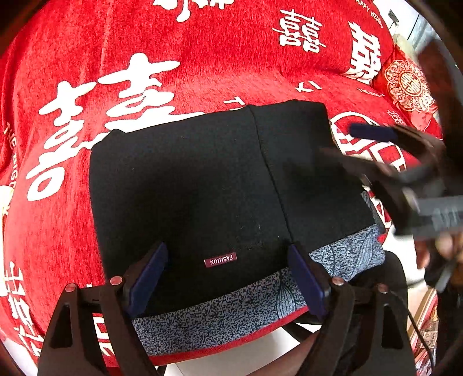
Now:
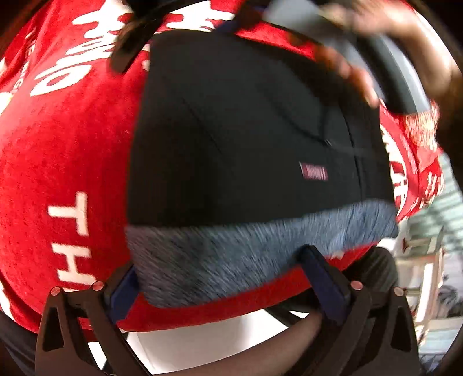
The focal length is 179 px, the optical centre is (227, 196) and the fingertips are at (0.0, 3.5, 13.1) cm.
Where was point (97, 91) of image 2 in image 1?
[75, 200]
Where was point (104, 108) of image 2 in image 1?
[82, 218]
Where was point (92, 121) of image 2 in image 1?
[78, 230]
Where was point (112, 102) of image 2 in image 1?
[86, 212]
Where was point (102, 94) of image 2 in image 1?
[78, 203]
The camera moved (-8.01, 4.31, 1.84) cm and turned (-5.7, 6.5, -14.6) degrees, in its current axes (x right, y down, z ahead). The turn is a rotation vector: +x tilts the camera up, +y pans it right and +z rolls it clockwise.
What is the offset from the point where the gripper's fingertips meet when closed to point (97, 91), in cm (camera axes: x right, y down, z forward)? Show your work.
Match in image 1: (75, 200)
Lens distortion: too large to triangulate
Depth by eye ≈ 12.2 cm
Right of the camera ≈ -13.2 cm
Down from the camera ≈ -10.7 cm
From the fingertips = (right, down, depth) - fingertips = (-13.2, -10.7, 12.2) - (0.0, 3.5, 13.1) = (-13.2, -14.2, -0.9) cm
If I closed now, would that point be between the fingertips? no
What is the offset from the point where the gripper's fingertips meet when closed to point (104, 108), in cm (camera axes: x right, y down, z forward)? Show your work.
Match in image 1: (82, 218)
Lens distortion: too large to triangulate
Depth by eye ≈ 12.0 cm
Right of the camera ≈ -11.3 cm
Down from the camera ≈ -8.2 cm
From the fingertips = (right, down, depth) - fingertips = (-11.3, -8.2, 12.0) - (0.0, 3.5, 13.1) = (-11.3, -11.7, -1.1) cm
If I closed now, would that point be between the fingertips? no
